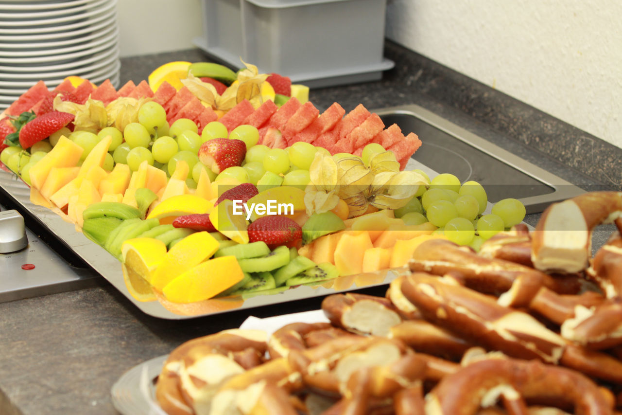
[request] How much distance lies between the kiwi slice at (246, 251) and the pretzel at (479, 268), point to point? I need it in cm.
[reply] ~23.1 cm
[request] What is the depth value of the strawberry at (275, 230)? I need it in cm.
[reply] ~84.0 cm
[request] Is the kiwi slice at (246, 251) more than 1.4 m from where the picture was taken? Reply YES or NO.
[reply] NO
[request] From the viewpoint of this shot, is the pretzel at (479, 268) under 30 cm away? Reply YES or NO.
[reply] NO
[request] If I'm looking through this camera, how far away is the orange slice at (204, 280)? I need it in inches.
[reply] ~31.1 in
